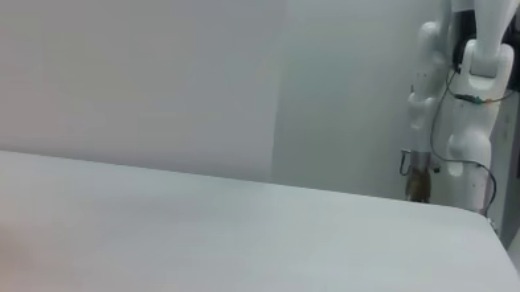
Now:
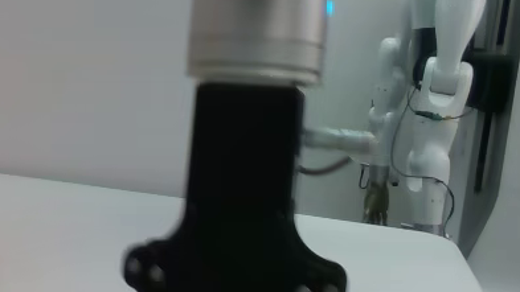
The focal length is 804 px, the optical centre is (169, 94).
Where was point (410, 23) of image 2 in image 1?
[450, 6]
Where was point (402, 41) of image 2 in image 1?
[442, 25]
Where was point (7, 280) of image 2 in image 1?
[38, 251]
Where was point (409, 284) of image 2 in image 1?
[436, 256]
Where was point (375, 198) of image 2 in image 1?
[416, 185]
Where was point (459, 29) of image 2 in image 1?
[499, 11]
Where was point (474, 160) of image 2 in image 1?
[516, 144]
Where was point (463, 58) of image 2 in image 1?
[504, 40]
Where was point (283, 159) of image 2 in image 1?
moved
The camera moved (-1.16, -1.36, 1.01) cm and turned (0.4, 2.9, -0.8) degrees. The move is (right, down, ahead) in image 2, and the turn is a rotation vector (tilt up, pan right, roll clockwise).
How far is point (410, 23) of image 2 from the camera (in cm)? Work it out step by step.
In image 1: (450, 6)
Lens distortion: small
With the camera's turn undone = (450, 6) rotated by (-0.4, -2.9, 0.8) degrees = (406, 17)
Disparity in y = 17 - 23 = -6 px, too small to triangulate
Depth by eye ~ 211.1 cm
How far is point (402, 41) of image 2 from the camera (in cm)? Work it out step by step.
In image 1: (442, 25)
Lens distortion: small
With the camera's turn undone = (442, 25) rotated by (-0.4, -2.9, 0.8) degrees = (398, 35)
Disparity in y = 35 - 41 = -6 px, too small to triangulate
Depth by eye ~ 223.6 cm
